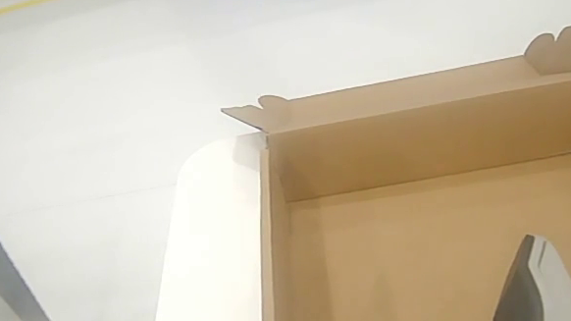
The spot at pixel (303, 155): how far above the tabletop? around 45 mm
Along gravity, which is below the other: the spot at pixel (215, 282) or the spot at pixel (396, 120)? the spot at pixel (215, 282)
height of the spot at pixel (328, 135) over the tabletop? around 58 mm
